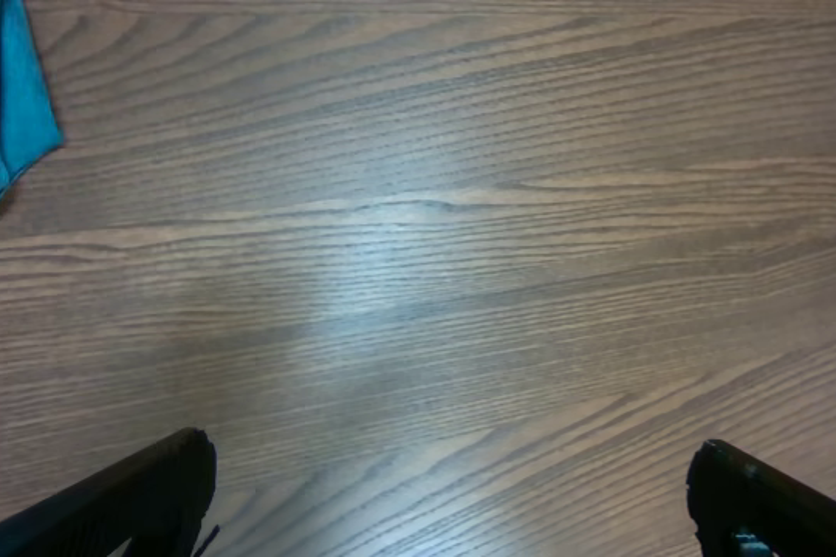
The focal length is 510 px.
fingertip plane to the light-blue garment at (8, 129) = 19.1 centimetres
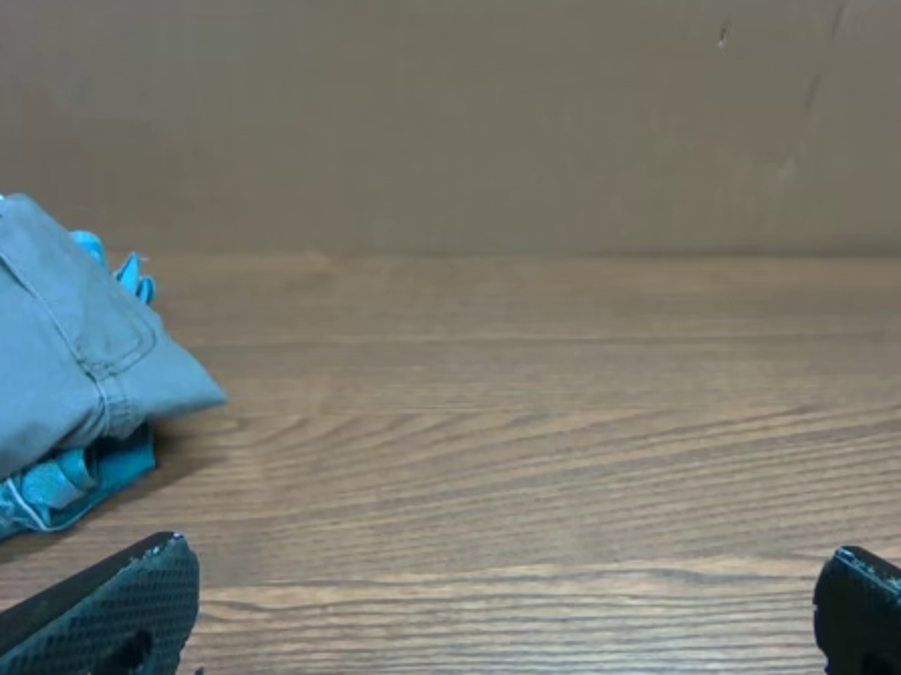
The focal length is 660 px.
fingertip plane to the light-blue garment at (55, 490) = 15.5 centimetres
